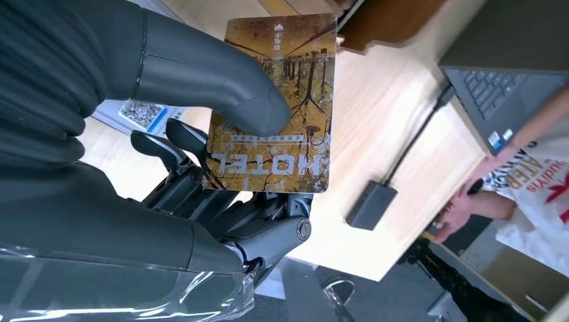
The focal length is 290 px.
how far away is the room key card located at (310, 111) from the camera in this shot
0.124m.
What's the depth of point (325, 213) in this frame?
0.373m.
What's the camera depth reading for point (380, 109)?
0.324m.
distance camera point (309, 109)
0.124m.
